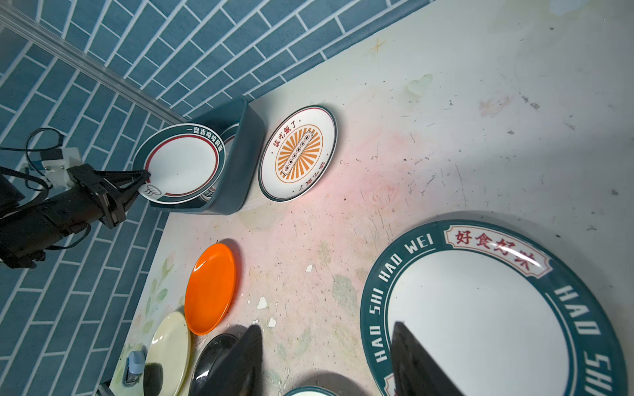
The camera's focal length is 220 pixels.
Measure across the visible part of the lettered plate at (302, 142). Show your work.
Actual span ≈ 18.0 cm
Opposite edges: (267, 197), (327, 109)
Span in the image = sqrt((327 - 267)^2 + (197 - 109)^2) = 107 px
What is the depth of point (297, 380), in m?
0.277
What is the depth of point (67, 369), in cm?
53.1
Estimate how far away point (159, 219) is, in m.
0.711
